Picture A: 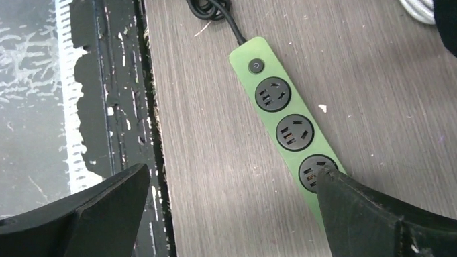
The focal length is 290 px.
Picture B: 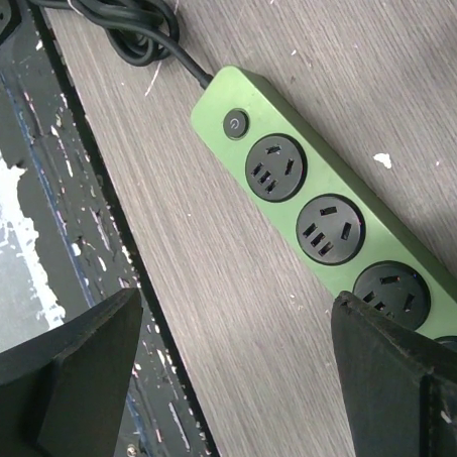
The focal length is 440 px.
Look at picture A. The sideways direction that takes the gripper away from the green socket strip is left.
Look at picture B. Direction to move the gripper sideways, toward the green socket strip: right.
